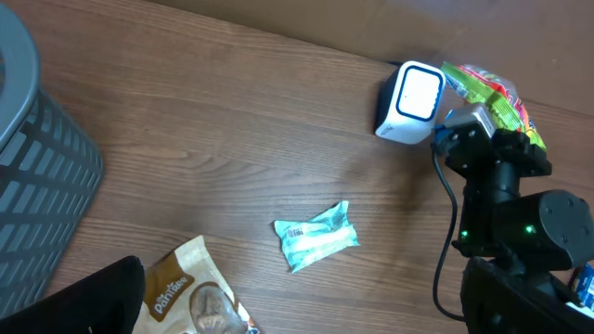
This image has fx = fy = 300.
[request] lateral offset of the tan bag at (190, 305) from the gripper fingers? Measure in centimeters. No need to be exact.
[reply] 15 cm left.
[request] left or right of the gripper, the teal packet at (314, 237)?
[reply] Right.
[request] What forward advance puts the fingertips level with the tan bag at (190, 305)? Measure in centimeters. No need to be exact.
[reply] 21 cm.
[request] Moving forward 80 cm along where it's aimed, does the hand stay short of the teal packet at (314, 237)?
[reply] Nope.
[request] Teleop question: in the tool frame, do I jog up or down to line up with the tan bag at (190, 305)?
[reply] Down.
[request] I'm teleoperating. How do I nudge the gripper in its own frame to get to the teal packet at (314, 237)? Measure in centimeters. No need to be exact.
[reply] 2 cm right, 24 cm down, 32 cm forward.
